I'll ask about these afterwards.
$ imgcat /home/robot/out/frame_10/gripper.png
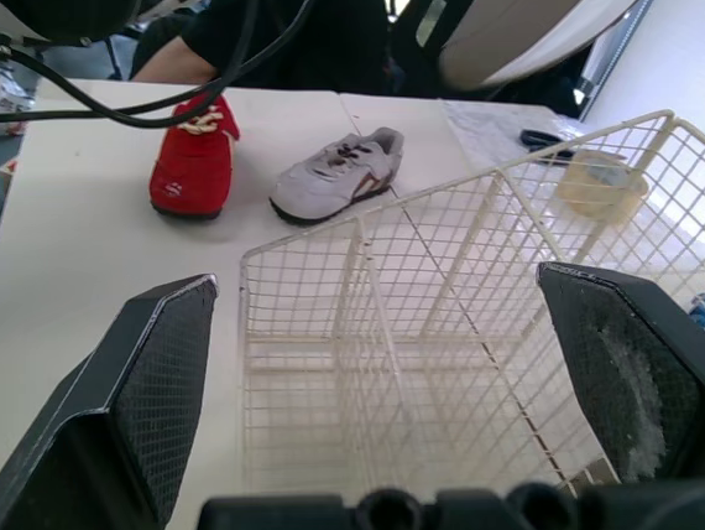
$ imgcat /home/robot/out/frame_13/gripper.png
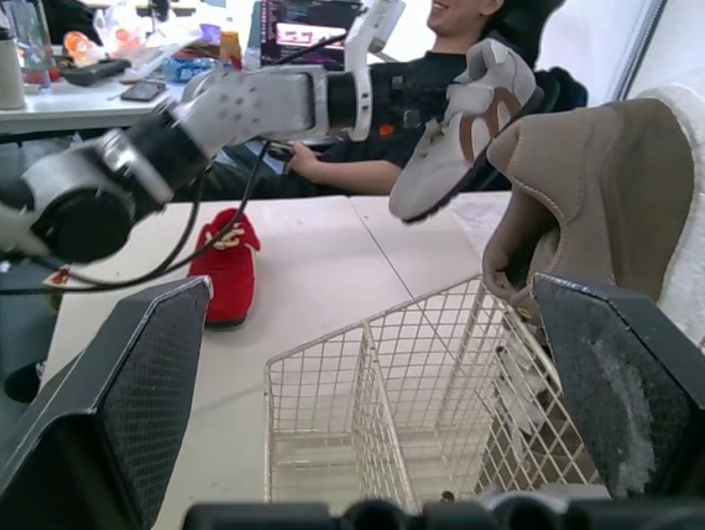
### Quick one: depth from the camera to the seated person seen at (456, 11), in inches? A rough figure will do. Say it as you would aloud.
Forty inches

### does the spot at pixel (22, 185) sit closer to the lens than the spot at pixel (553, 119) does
Nope

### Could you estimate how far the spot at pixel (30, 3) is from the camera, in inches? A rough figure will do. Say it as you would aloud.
Forty-six inches

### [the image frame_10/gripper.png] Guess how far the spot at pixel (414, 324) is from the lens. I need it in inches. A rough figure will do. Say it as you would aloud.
Sixteen inches

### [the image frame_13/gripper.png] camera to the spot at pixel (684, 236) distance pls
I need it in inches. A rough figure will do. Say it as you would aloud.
Eight inches

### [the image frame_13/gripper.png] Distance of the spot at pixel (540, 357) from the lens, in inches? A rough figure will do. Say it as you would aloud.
Ten inches

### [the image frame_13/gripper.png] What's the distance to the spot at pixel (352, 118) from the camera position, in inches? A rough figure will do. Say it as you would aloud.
Sixteen inches

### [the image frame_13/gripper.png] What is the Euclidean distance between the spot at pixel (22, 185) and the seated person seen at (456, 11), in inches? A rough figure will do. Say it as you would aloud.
Thirty-seven inches

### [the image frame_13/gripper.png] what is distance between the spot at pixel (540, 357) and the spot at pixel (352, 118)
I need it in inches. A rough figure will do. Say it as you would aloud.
Ten inches

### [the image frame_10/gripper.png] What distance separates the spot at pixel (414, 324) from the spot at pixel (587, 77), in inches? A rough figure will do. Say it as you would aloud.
Thirty-four inches

